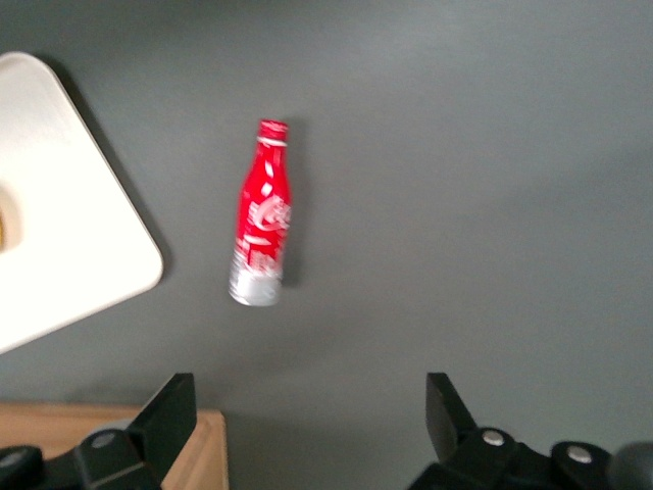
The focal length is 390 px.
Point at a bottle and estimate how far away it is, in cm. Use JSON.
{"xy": [263, 208], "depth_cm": 37.9}
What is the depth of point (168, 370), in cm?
48.8
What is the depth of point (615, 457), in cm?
9.0
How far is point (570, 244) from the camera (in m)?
0.440
